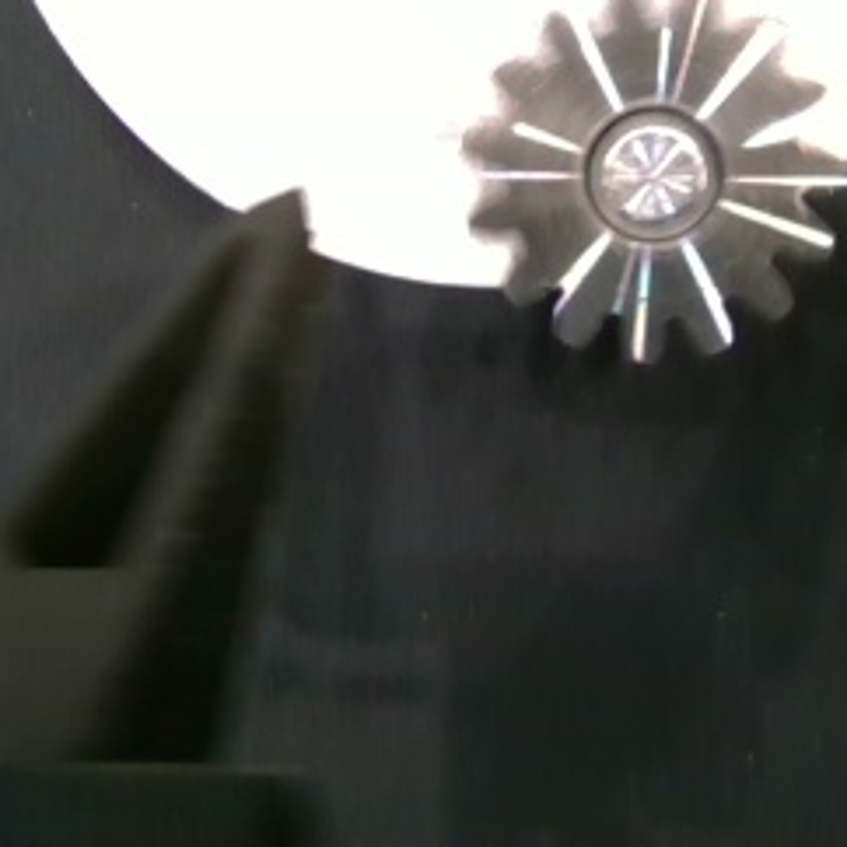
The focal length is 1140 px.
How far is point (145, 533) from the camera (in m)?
0.079
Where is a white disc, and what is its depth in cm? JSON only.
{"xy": [288, 43], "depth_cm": 15.2}
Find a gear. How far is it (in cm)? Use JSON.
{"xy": [649, 169], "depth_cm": 12.2}
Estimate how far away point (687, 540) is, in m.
0.171
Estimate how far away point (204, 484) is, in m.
0.085
